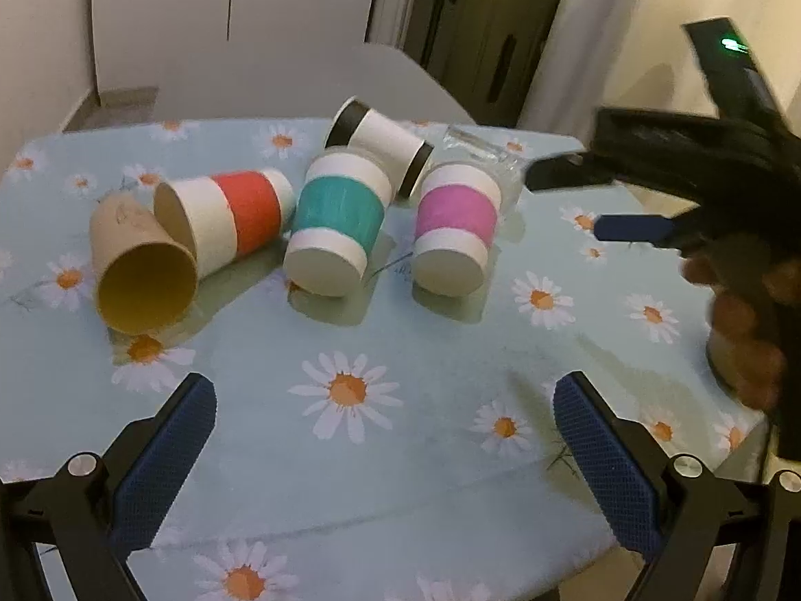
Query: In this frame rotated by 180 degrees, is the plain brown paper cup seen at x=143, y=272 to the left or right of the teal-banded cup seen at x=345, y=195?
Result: right
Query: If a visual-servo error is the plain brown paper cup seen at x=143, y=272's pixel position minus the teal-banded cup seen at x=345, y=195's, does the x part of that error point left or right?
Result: left
